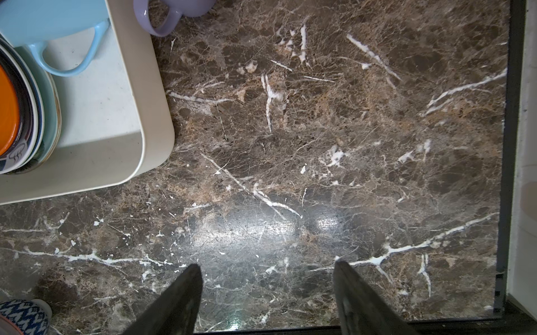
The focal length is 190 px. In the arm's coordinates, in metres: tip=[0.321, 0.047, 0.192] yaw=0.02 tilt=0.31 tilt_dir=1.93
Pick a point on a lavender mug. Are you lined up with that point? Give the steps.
Lavender mug: pixel (191, 12)
Where the gripper would land: (279, 180)
Error right in the picture ≈ -0.108 m
Error up in the picture ≈ 0.199 m
Picture right, in the arm's axes = (cos(yaw), sin(yaw)) = (cos(0.02), sin(0.02)) = (1.000, 0.020)
Picture up, in the arm's axes = (-sin(yaw), cos(yaw)) = (-0.020, 1.000)
Move = error right · picture right + error up · picture up = -0.108 · (1.000, 0.020) + 0.199 · (-0.020, 1.000) = (-0.112, 0.197) m
Goal = tip + move = (0.321, 0.047) + (-0.112, 0.197) = (0.209, 0.244) m
Distance to move = √((-0.112)² + 0.197²) = 0.227 m
Lined up (within 0.02 m)? 0.227 ≥ 0.02, so no
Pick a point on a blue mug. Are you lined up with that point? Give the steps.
Blue mug: pixel (66, 18)
Where the gripper would land: (279, 180)
Error right in the picture ≈ -0.233 m
Error up in the picture ≈ 0.182 m
Picture right, in the arm's axes = (cos(yaw), sin(yaw)) = (cos(0.02), sin(0.02)) = (1.000, 0.020)
Picture up, in the arm's axes = (-sin(yaw), cos(yaw)) = (-0.020, 1.000)
Move = error right · picture right + error up · picture up = -0.233 · (1.000, 0.020) + 0.182 · (-0.020, 1.000) = (-0.237, 0.177) m
Goal = tip + move = (0.321, 0.047) + (-0.237, 0.177) = (0.084, 0.224) m
Distance to move = √((-0.237)² + 0.177²) = 0.296 m
Lined up (within 0.02 m)? 0.296 ≥ 0.02, so no
